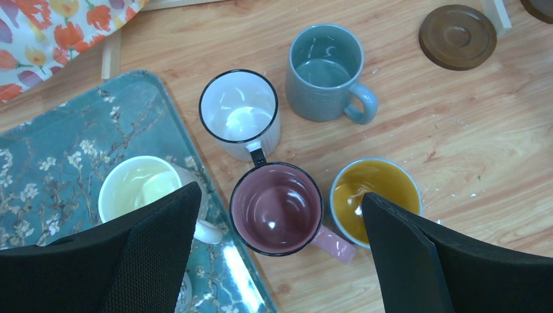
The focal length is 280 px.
Left or right of the gripper: the cream mug seen at (140,189)?

Left

Is the target, the grey-teal blossom-patterned tray seen at (59,156), left or right of where the fingers are?

Left

To center the gripper on the grey-blue mug seen at (324,68), go left or right?

Right

Give the distance from the end effector fingertips to the pink ceramic mug seen at (277,207). Give it in centimeters.

21.9 centimeters

Question for the scene: gripper goes 8.5 centimeters ahead in its facing direction — is the cream mug seen at (140,189) still beyond it? Answer yes or no.

Yes

please estimate depth for the grey-blue mug seen at (324,68)
Give it in centimeters.

41.7 centimeters

